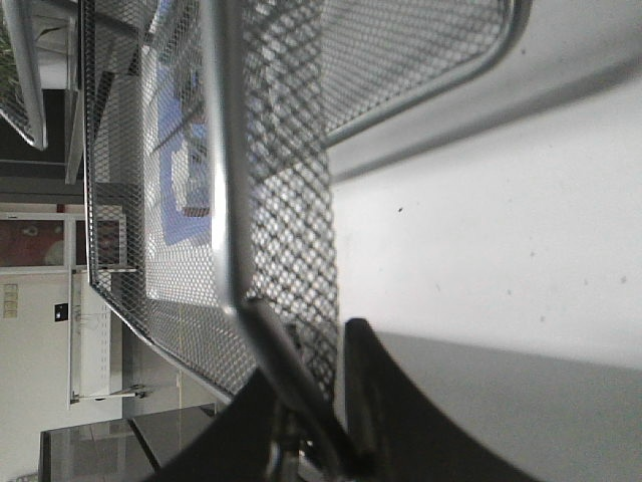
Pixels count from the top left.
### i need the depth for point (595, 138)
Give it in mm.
about 151 mm

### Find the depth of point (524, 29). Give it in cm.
about 16.6 cm

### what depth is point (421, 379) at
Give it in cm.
about 22.6 cm

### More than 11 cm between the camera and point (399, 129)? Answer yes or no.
yes

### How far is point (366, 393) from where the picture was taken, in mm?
about 83 mm

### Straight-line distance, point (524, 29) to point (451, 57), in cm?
about 4.3 cm

